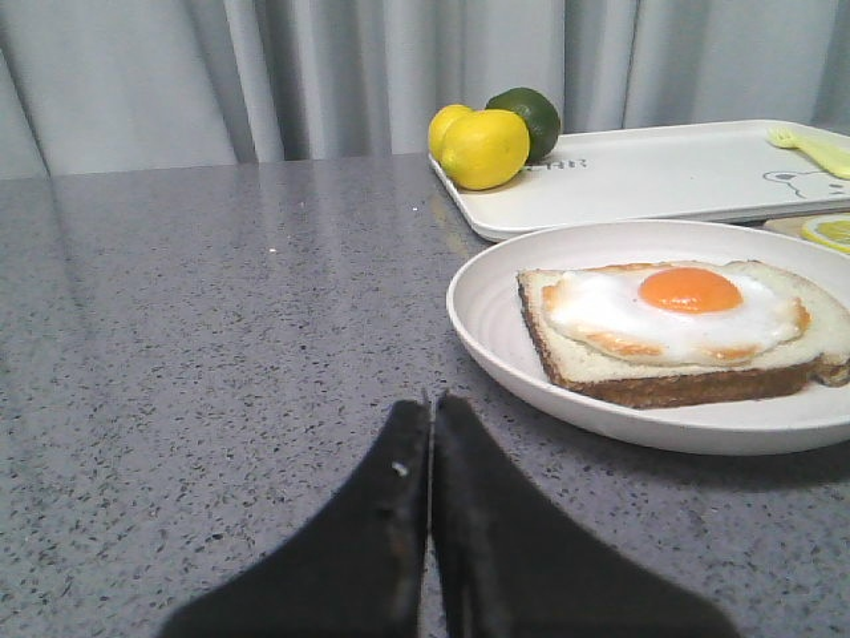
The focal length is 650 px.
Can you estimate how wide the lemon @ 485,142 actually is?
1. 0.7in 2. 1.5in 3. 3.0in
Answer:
3. 3.0in
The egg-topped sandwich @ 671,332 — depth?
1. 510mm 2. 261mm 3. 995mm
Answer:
2. 261mm
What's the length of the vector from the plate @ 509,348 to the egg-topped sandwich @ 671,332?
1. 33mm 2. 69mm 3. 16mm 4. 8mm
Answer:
2. 69mm
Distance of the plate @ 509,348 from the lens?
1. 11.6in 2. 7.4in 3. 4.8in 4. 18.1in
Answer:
1. 11.6in
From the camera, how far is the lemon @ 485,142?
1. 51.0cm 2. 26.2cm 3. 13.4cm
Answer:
1. 51.0cm
